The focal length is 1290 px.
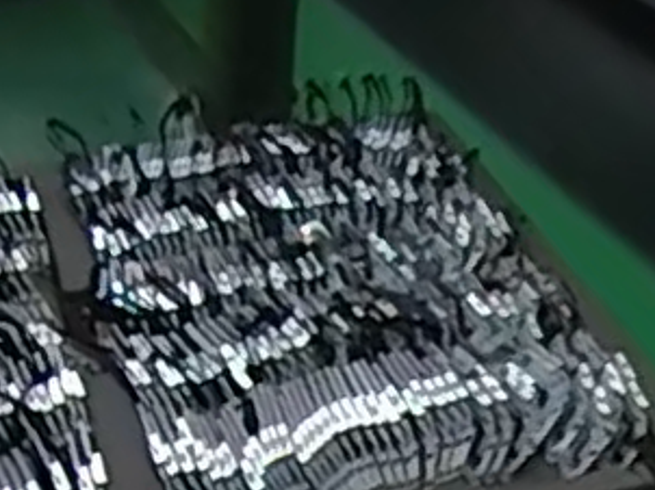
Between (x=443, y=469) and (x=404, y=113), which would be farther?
(x=404, y=113)

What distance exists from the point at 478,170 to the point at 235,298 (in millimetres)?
165

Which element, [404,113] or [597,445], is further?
[404,113]

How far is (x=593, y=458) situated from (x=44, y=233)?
0.273 meters

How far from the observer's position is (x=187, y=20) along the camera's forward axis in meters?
0.906

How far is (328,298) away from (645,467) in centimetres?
14.8

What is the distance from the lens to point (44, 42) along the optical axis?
2.858 feet

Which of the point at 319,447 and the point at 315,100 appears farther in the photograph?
the point at 315,100

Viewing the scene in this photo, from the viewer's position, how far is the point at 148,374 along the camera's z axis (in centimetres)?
51.5

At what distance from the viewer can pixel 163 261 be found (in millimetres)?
580

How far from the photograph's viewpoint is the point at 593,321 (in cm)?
56.2

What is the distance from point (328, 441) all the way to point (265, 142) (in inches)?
8.41

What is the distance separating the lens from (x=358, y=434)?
494 mm

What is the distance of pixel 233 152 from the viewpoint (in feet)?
2.149

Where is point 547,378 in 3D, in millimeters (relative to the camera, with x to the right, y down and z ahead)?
(87, 53, 524)

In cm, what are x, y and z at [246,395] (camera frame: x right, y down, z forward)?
(-3.2, 6.0, 51.2)

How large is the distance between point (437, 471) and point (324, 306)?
0.090 m

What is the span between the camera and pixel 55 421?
494 mm

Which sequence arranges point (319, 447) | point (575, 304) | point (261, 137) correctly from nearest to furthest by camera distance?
point (319, 447), point (575, 304), point (261, 137)

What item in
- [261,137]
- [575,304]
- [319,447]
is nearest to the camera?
[319,447]

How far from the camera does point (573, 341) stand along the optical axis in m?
0.541

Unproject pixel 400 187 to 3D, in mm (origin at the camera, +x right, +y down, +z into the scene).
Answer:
(35, -28, 636)

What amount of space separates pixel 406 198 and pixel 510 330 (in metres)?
0.105
